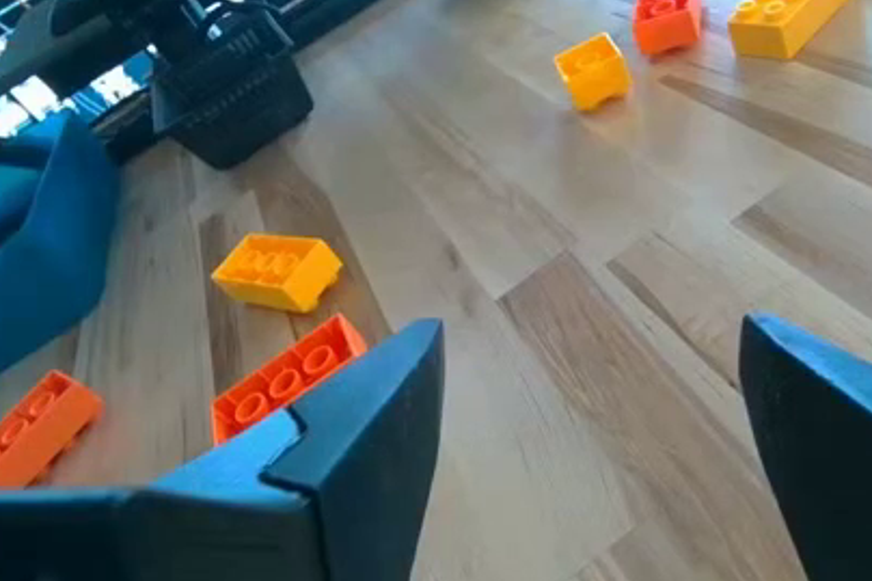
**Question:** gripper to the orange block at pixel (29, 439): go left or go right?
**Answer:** left

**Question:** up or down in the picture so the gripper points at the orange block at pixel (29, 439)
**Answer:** down

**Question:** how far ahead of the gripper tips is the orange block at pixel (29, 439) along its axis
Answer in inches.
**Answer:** 7.0 inches

